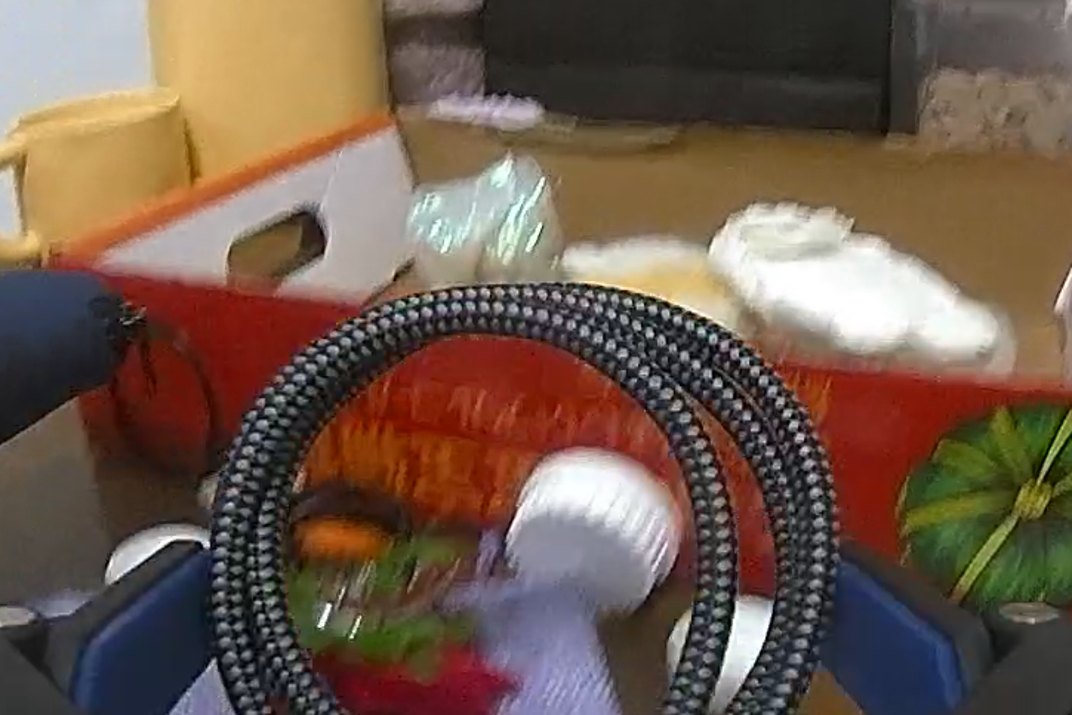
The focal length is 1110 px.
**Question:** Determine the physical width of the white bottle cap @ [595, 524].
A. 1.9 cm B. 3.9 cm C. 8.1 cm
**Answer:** B

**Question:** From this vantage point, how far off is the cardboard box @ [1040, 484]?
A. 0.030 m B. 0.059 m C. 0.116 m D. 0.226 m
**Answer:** D

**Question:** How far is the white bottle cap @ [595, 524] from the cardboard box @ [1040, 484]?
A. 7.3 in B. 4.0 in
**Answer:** B

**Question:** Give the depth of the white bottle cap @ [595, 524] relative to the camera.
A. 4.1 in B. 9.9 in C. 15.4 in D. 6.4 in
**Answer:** B

